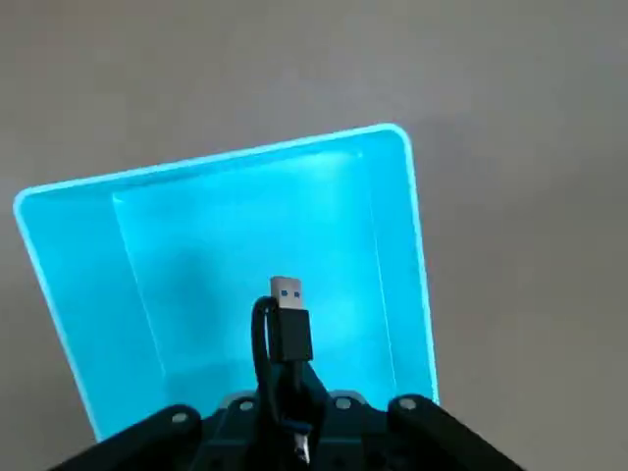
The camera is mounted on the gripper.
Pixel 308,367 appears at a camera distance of 0.138m.
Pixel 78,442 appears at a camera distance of 0.365m.
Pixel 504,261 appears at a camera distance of 0.351m.
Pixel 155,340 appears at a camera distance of 0.350m.
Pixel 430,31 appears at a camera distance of 0.305m.
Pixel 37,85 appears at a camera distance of 0.296m.
